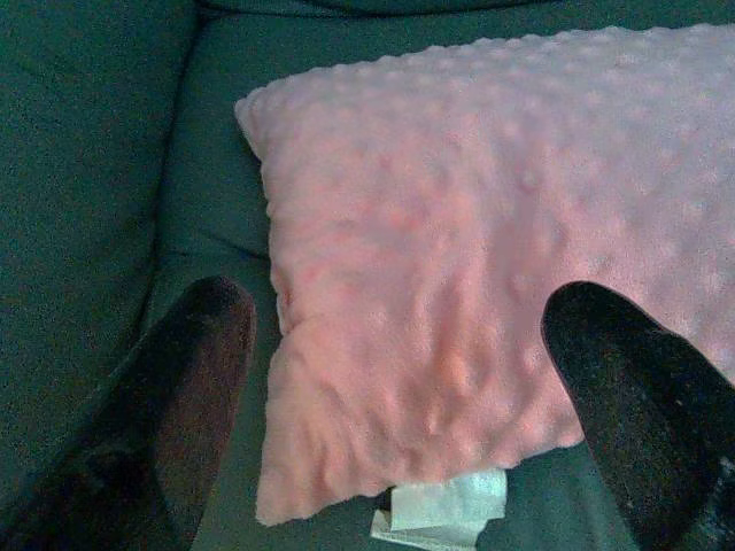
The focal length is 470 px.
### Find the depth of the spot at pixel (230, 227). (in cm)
29 cm or so.

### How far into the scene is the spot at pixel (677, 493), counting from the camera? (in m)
0.06 m from the camera.

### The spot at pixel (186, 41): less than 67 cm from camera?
Yes

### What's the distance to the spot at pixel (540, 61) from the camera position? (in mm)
Around 226 mm.

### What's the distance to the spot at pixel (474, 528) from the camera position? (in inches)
8 in.

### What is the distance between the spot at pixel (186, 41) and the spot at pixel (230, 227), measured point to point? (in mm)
Looks like 188 mm.

